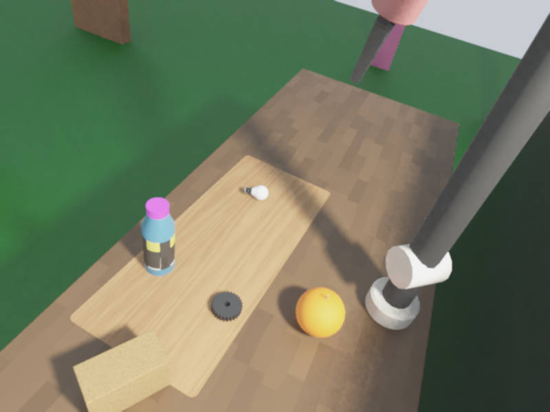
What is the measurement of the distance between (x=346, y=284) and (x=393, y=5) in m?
0.42

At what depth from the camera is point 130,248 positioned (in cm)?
64.0

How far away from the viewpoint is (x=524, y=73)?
36.6 centimetres

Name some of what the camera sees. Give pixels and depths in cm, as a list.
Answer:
- bottle (158, 237): 55.2 cm
- box (124, 374): 43.4 cm
- bulb (258, 192): 75.8 cm
- gear (229, 310): 57.5 cm

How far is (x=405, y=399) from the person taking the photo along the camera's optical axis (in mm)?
535

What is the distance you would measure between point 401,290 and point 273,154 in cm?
44.3

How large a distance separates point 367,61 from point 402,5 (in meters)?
0.11

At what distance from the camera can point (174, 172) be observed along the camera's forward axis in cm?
187.6

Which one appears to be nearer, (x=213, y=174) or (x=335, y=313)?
(x=335, y=313)

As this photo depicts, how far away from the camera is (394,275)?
1.851ft

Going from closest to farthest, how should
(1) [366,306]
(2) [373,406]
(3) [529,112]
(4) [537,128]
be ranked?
(3) [529,112], (2) [373,406], (1) [366,306], (4) [537,128]

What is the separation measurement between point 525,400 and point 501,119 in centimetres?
44.0

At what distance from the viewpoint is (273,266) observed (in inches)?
26.12

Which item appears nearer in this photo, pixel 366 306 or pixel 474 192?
pixel 474 192

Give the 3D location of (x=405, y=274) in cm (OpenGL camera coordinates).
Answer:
(17.8, -9.3, -54.1)

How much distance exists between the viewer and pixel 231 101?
2462 mm

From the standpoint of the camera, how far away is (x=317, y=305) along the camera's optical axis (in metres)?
0.55

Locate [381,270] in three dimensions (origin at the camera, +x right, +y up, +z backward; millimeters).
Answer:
(187, -113, -699)
